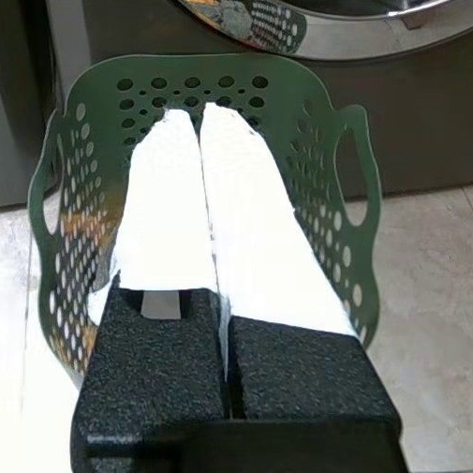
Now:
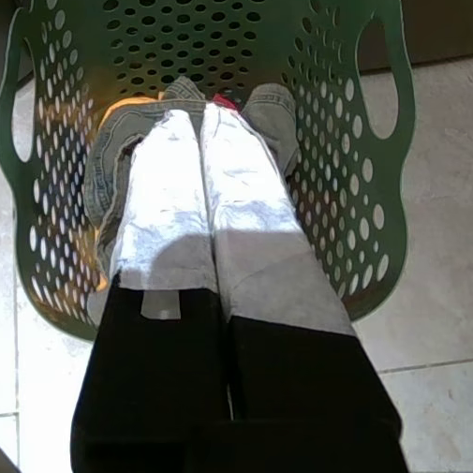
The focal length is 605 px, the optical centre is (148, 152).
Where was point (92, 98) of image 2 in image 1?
[106, 207]
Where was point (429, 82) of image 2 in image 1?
[411, 210]
